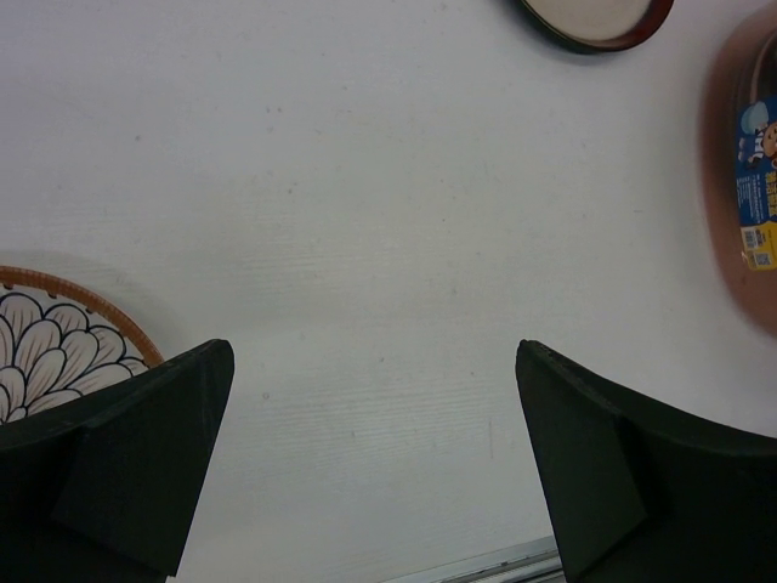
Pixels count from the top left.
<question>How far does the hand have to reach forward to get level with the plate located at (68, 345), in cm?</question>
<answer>Roughly 6.2 cm.</answer>
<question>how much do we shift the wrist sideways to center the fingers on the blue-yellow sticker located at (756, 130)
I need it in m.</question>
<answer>It comes to 0.312 m right.</answer>
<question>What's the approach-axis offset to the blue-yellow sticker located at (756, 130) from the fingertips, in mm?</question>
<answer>The blue-yellow sticker located at (756, 130): 275 mm.</answer>
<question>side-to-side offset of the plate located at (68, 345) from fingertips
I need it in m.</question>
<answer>Probably 0.173 m left.</answer>
